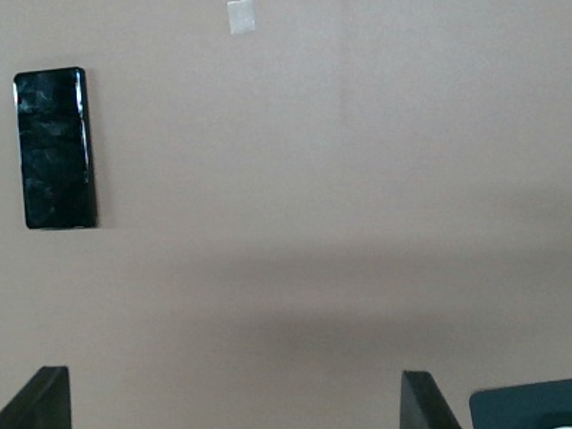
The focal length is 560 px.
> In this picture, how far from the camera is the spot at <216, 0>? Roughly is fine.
Its depth is about 511 millimeters.
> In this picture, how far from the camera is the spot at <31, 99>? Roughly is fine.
Its depth is about 541 millimeters.
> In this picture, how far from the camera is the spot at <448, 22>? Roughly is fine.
Its depth is about 492 millimeters.
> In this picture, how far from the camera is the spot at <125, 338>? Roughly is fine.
Its depth is about 574 millimeters.
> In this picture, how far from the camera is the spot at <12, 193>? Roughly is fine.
Its depth is about 565 millimeters.
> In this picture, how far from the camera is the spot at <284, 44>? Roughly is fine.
Its depth is about 510 millimeters.
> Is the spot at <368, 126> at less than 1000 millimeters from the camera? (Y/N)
Y
